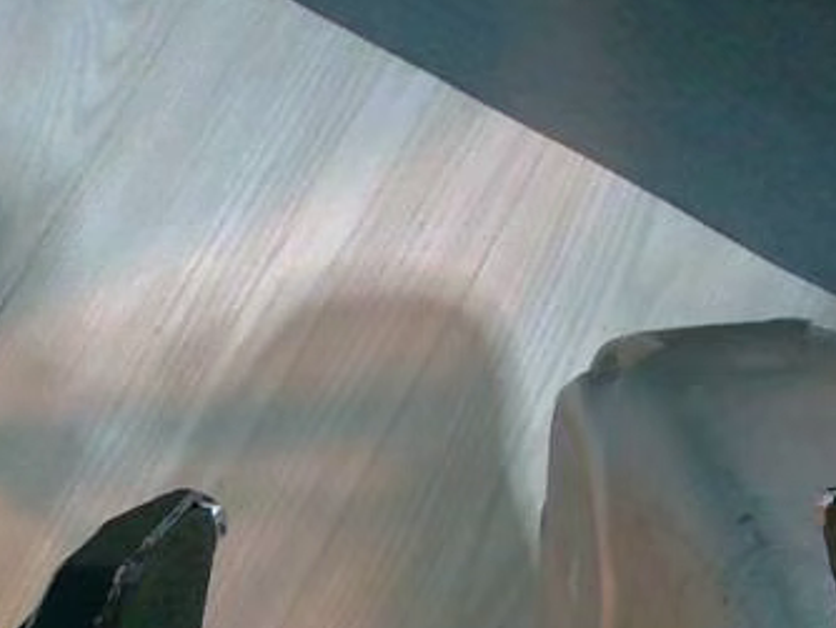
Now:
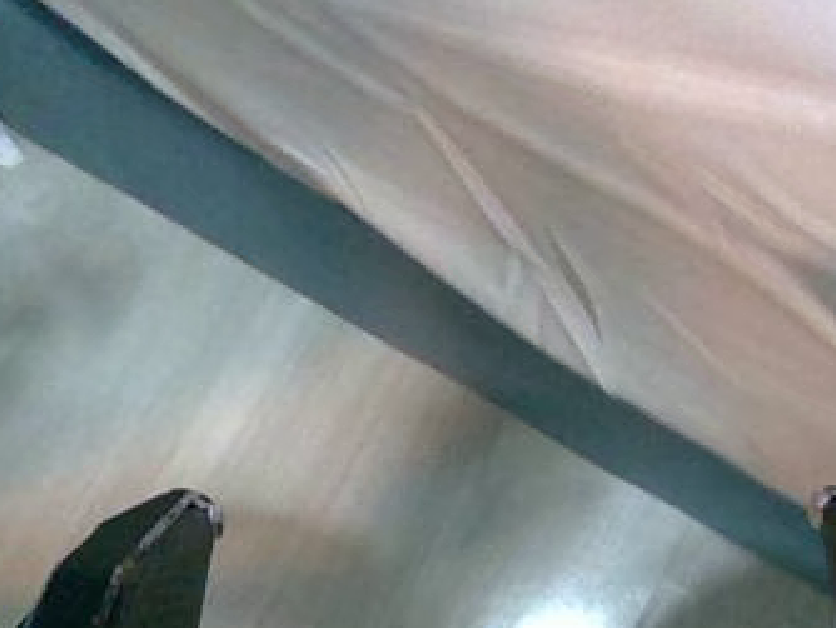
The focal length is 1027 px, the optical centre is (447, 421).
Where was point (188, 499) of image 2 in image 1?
on the gripper
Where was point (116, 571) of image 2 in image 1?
on the gripper
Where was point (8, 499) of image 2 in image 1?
[99, 300]
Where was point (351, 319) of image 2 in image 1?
[482, 85]
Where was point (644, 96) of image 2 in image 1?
out of view
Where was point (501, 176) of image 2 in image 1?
out of view
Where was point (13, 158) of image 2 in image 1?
out of view
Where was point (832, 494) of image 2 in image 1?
on the gripper
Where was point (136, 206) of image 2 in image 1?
out of view
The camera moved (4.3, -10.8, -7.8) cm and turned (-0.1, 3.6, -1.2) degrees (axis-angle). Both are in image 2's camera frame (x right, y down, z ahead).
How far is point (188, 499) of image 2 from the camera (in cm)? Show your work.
Same point in image 1: it moves with the camera, so can't triangulate
Depth by eye ≈ 10.6 cm
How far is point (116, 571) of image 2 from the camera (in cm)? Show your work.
Same point in image 1: it moves with the camera, so can't triangulate
Depth by eye ≈ 8.6 cm
